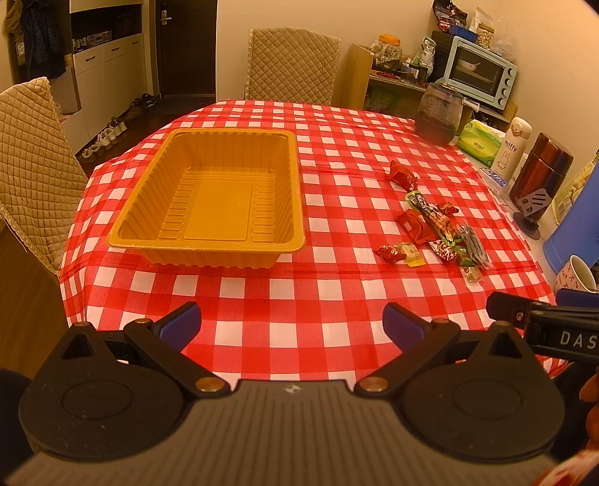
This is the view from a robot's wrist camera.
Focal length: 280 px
### From the camera's viewpoint, is the spot at pixel (260, 140) closer in than the spot at pixel (181, 280)?
Nope

### which one closer to camera, the spot at pixel (312, 41) or the spot at pixel (332, 218)?
Of the spot at pixel (312, 41) and the spot at pixel (332, 218), nearest the camera position is the spot at pixel (332, 218).

### Estimate depth: the spot at pixel (83, 264).
The z-distance from the camera to the spot at pixel (83, 264) is 30.1 centimetres.

### Estimate, in the real 3D scene, the distance from the spot at pixel (195, 36) to the spot at pixel (83, 264).
Between the spot at pixel (195, 36) and the spot at pixel (83, 264), the distance is 312.0 centimetres.

### How far does the camera sit from the spot at pixel (112, 58)?
In this image, the depth of the spot at pixel (112, 58) is roughly 176.2 centimetres.

### Tell me how far it is between the spot at pixel (260, 140) and the spot at pixel (312, 41).
distance from the spot at pixel (260, 140) to the spot at pixel (312, 41) is roughly 97.9 centimetres

### Tell me the distance from the camera to the spot at pixel (195, 36).
The camera sees the spot at pixel (195, 36) at a depth of 233.8 centimetres.

